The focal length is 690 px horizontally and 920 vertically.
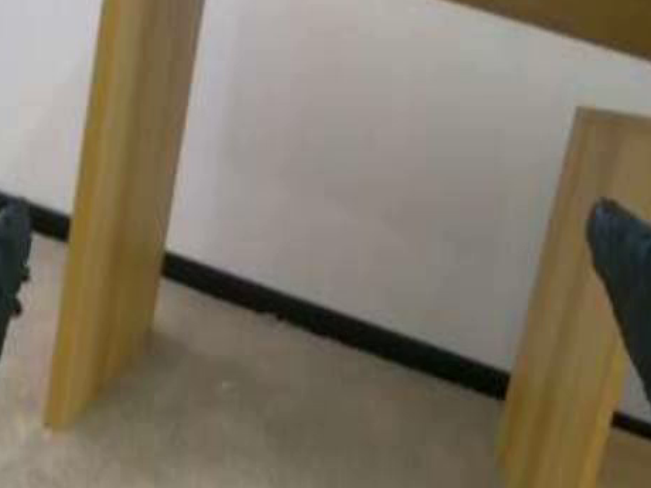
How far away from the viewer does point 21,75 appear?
4.917 ft

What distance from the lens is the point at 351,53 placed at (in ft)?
4.70

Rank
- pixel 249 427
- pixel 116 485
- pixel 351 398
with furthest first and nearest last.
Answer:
pixel 351 398, pixel 249 427, pixel 116 485

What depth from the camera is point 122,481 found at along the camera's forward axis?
0.84 metres

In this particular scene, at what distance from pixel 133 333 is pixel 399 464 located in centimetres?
46.5

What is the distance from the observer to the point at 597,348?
0.87 m

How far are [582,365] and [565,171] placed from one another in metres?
0.31

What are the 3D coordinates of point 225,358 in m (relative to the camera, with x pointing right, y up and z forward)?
(-0.184, -0.156, 1.244)

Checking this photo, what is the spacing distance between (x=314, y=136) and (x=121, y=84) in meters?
0.66

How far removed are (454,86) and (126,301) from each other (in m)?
0.75

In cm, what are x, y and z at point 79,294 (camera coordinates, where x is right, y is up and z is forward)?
(-32.3, -5.0, 87.3)

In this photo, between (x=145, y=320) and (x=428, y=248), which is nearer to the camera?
(x=145, y=320)

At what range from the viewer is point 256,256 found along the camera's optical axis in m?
1.50

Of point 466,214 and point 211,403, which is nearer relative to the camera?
point 211,403

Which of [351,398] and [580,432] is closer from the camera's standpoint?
[580,432]

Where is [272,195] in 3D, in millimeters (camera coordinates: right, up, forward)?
(-117, 80, 1480)

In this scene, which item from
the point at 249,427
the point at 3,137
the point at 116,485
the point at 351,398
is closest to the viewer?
the point at 116,485

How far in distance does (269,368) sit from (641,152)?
2.235 ft

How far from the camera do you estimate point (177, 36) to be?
102.2 centimetres

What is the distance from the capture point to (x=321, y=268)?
58.62 inches

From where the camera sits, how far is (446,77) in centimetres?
142.6

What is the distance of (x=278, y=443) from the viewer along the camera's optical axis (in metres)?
1.04

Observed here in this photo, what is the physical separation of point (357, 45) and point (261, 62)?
0.20m
